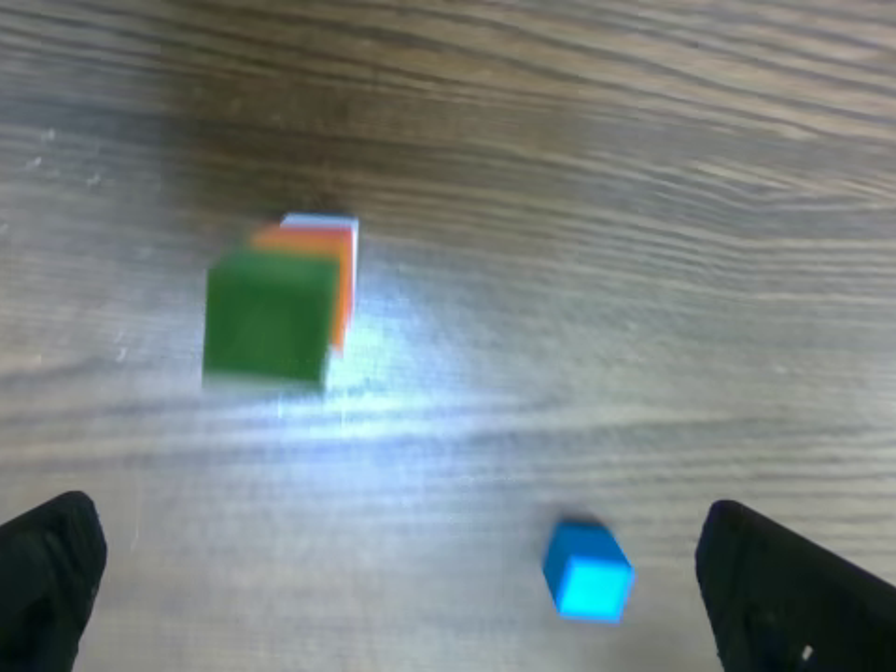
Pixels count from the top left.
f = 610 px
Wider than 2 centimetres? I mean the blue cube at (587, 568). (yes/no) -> Yes.
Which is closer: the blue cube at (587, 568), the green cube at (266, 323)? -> The green cube.
